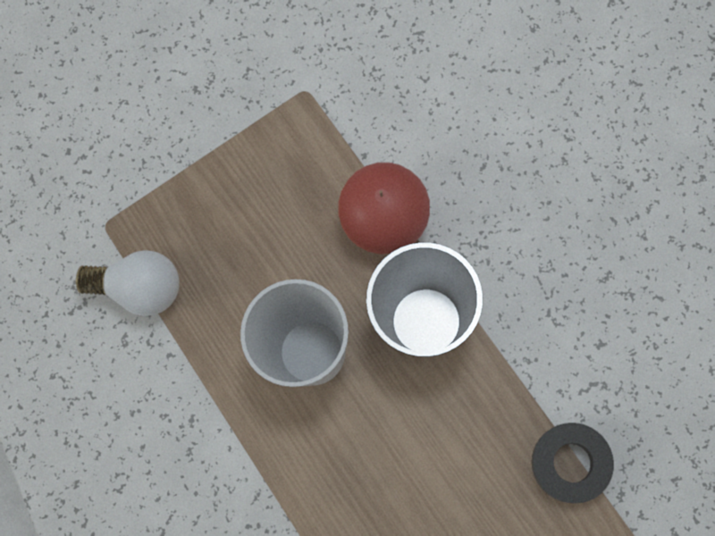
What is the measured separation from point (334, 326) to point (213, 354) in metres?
0.116

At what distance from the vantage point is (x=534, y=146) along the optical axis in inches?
34.86

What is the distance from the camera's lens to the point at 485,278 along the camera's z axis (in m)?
0.862

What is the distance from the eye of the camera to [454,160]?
88.9cm

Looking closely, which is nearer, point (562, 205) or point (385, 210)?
point (385, 210)

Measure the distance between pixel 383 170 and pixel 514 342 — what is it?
0.188 meters

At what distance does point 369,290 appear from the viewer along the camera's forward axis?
75.9cm

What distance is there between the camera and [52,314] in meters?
0.888

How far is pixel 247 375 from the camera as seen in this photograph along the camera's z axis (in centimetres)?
85.8

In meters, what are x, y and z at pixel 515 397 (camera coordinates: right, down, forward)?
(0.135, 0.111, 0.833)

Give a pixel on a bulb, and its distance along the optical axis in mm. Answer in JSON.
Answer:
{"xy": [133, 282], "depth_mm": 827}

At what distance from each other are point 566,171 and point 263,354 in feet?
1.046

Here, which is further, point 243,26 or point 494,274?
point 243,26

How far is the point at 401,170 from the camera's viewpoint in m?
0.824

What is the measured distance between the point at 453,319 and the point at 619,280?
149mm

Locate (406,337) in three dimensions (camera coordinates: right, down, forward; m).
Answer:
(0.042, 0.060, 0.849)

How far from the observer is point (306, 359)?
85.2cm

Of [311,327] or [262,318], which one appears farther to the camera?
[311,327]
